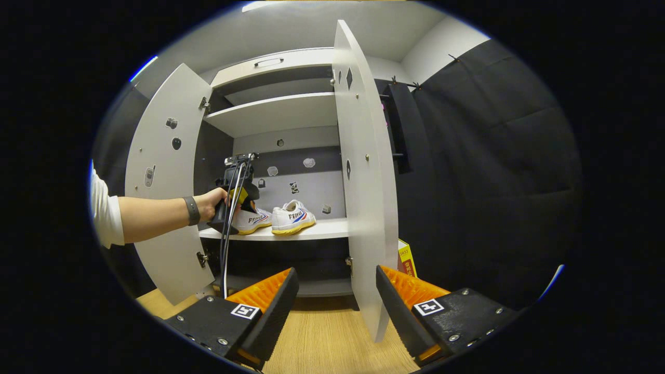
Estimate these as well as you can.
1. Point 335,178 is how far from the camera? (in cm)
About 70.0 cm from the camera.
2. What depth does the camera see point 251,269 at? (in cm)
It's about 51.2 cm away.
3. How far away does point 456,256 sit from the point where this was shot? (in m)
Maybe 0.643 m.
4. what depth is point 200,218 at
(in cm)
26.2 cm, roughly.
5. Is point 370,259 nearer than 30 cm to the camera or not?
Yes.
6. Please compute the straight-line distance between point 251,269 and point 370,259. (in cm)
Roughly 53.1 cm in a straight line.
